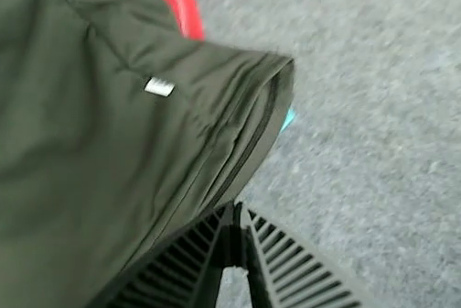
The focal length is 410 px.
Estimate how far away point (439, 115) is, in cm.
26.7
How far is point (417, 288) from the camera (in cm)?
23.7
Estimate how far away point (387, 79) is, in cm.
27.6
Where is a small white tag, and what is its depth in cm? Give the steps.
Position in the image: (158, 86)
Edges: (147, 82), (171, 90)
Size in the image = √((171 - 147)² + (90 - 82)²) = 25 px
Real size ≈ 1.7 cm
Distance from the camera = focal length · real size / size in the image = 410 · 1.7 / 25 = 27.9 cm
